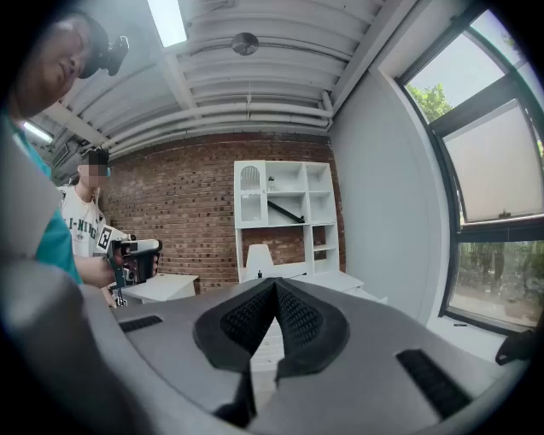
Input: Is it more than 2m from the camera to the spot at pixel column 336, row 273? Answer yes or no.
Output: No
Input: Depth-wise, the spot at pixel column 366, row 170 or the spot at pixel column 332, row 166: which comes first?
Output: spot at pixel column 366, row 170
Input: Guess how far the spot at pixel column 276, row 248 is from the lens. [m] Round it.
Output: 1.5
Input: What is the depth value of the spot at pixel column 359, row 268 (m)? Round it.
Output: 1.3
